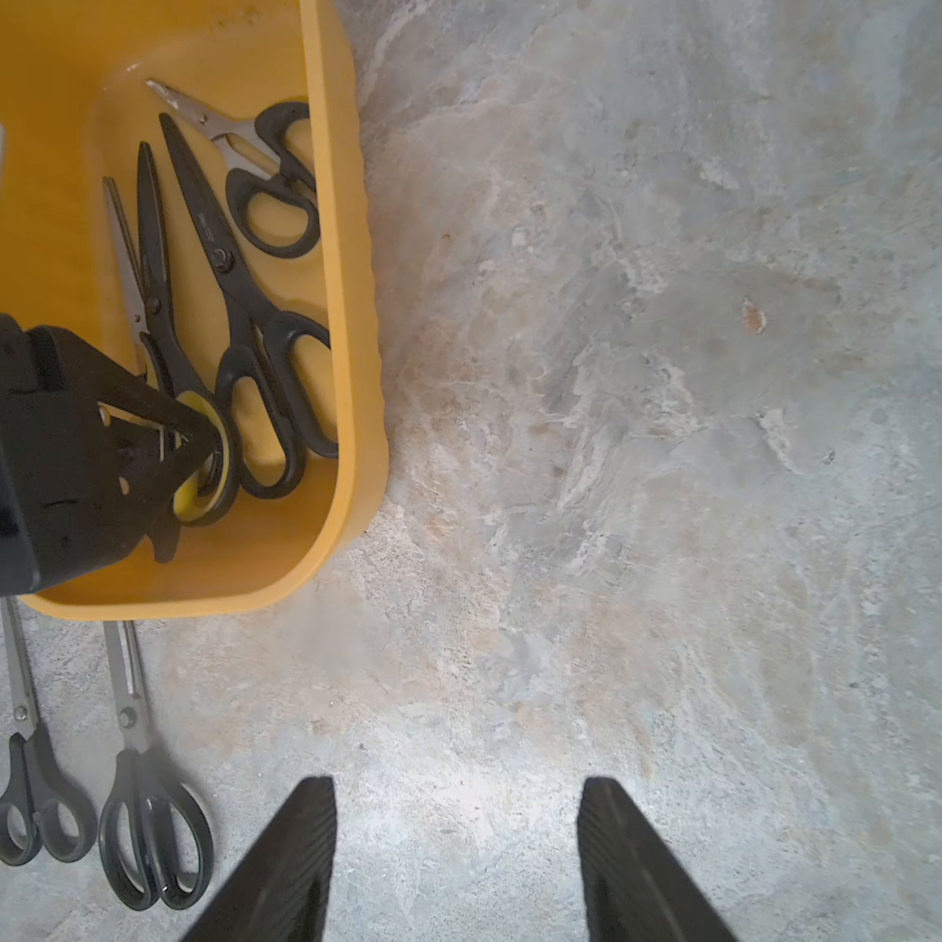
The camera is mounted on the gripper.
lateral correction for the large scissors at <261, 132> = Left
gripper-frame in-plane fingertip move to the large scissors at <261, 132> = Left 8.9 cm; up 12.0 cm
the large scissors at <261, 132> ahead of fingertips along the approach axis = 21.7 cm
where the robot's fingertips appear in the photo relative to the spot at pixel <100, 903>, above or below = Above
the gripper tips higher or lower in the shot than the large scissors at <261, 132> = Lower
